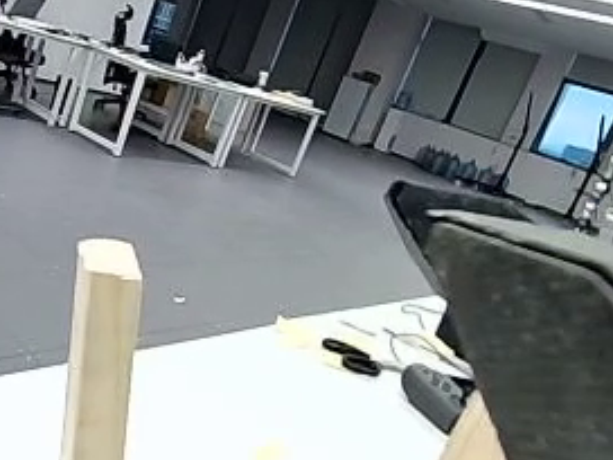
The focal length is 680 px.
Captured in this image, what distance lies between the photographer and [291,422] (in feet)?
2.147

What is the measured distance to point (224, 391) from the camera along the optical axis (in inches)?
25.72

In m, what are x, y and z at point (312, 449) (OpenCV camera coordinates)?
(0.003, 0.195, 0.625)

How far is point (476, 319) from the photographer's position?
9.1cm

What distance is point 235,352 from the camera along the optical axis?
74.8cm

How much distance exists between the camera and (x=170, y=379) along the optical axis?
62.2 centimetres

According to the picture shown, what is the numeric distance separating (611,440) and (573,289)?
14mm

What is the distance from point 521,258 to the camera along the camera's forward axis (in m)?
0.082

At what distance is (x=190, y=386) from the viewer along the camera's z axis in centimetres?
63.1

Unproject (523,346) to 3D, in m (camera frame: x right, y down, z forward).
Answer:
(0.023, 0.013, 0.083)

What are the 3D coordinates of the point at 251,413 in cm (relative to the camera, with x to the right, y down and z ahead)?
(-5.1, 16.9, 63.3)

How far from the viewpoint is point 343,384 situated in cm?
79.9

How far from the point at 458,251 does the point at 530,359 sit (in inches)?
0.66

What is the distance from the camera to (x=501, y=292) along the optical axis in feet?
0.284
